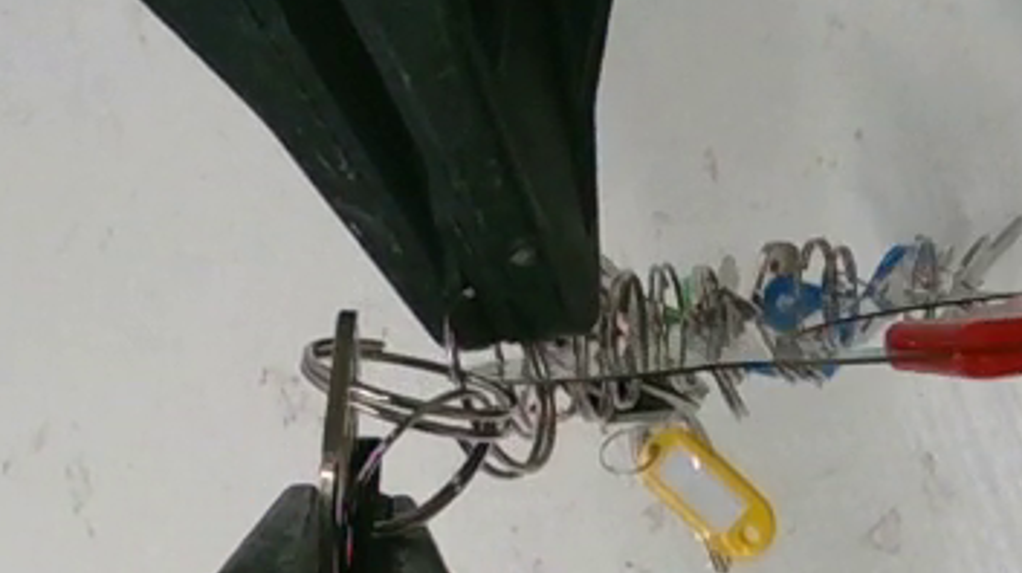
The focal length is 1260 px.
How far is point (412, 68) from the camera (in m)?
0.126
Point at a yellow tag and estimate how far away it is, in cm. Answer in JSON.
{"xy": [690, 476], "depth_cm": 39.9}
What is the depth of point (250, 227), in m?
0.510
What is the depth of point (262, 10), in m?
0.129
